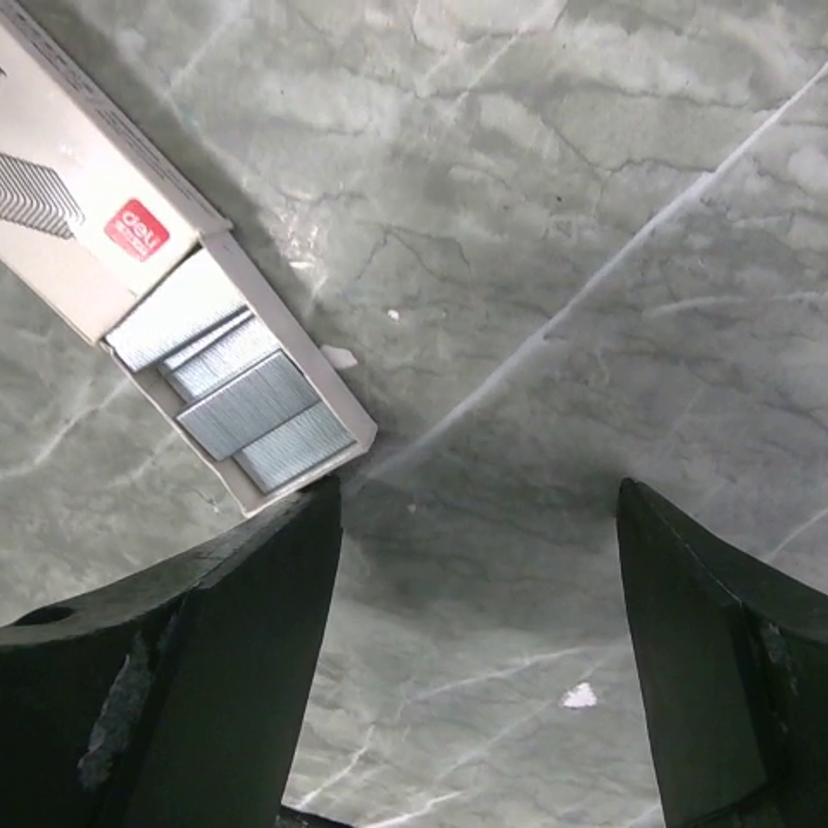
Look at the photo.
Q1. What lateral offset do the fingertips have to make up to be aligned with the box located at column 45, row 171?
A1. 2.7 in left.

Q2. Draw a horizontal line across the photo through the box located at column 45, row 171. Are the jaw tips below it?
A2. Yes.

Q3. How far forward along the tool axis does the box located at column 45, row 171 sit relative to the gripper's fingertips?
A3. Approximately 0.7 in.

